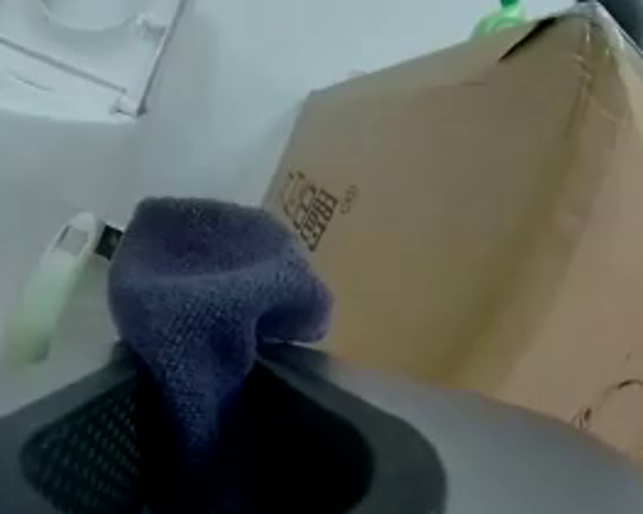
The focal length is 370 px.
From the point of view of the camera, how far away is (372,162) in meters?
0.403

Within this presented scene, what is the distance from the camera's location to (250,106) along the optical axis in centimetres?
88.0

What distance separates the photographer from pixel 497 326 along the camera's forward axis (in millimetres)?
234

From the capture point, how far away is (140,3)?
53.1 centimetres

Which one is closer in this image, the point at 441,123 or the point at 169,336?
the point at 169,336

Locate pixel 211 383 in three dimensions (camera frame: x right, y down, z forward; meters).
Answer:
(-0.024, 0.030, 0.086)

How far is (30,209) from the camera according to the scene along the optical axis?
31.0 centimetres

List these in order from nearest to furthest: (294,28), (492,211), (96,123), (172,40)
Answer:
1. (492,211)
2. (96,123)
3. (172,40)
4. (294,28)

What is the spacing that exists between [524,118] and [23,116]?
39.3cm

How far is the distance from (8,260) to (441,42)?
3.674 ft

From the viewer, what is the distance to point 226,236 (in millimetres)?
96

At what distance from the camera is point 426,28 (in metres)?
0.925

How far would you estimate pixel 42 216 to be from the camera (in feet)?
1.103

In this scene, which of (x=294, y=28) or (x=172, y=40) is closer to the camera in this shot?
(x=172, y=40)

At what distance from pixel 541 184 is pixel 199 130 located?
2.732 ft

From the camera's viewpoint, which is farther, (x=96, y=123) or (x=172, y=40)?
(x=172, y=40)

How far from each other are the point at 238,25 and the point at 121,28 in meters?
0.384

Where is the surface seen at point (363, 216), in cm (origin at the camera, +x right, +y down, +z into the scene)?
(4.3, -4.0, 38.9)

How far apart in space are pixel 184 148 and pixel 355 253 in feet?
2.223

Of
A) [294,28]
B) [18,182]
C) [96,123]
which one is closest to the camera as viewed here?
[18,182]

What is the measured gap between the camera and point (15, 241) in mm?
313

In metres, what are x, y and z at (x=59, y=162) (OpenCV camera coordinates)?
(-0.277, -0.091, 0.321)

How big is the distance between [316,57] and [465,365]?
86.2cm
